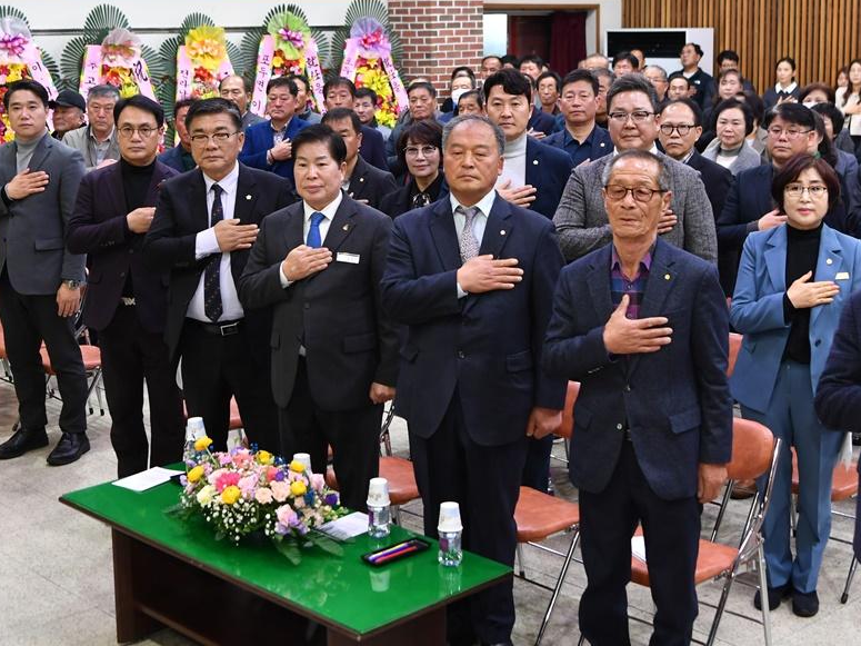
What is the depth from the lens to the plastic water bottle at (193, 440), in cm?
423.4
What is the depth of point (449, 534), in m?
3.670
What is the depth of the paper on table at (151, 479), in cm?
449.6
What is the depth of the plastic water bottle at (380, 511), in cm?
389.5
